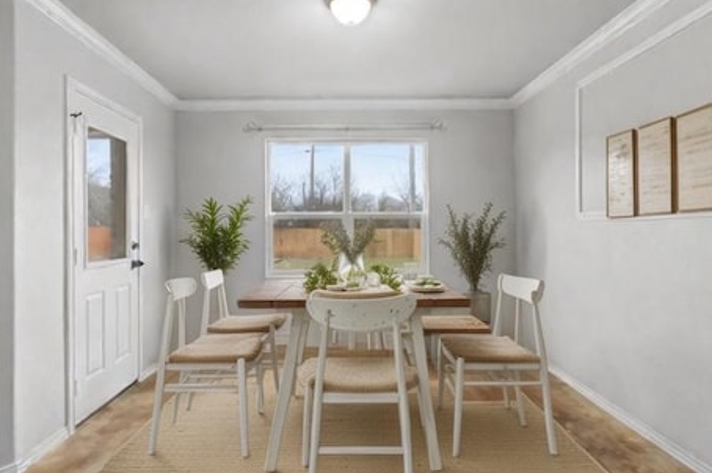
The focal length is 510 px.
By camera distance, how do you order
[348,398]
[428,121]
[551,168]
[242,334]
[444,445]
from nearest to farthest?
[348,398] → [444,445] → [242,334] → [551,168] → [428,121]

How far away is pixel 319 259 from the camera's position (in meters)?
5.14

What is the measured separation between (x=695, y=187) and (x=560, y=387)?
1938 mm

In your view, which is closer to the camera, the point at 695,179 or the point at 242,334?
the point at 695,179

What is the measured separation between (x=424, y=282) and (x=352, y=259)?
69cm

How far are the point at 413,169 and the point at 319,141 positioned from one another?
0.99 m

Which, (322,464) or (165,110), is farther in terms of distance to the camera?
(165,110)

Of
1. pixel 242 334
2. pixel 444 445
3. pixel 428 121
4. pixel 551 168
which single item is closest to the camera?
pixel 444 445

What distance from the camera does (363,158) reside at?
16.8 feet

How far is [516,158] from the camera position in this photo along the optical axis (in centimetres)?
502

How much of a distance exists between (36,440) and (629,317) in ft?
11.1

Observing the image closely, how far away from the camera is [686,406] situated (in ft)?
8.34

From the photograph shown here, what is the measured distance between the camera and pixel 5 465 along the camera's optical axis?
7.99 feet

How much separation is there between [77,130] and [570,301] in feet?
11.8

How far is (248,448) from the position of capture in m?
2.68

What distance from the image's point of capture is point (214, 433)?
2.94 metres

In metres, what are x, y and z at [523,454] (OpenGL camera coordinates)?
(0.86, -1.12, -2.64)

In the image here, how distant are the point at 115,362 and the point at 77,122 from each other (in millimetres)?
1675

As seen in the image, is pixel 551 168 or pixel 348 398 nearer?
pixel 348 398

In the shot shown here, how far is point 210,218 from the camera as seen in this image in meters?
4.61

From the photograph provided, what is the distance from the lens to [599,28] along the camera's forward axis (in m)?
3.25

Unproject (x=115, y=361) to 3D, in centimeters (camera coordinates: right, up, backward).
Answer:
(-171, -88, -362)

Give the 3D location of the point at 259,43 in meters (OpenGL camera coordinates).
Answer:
(-0.66, 1.33, -3.44)
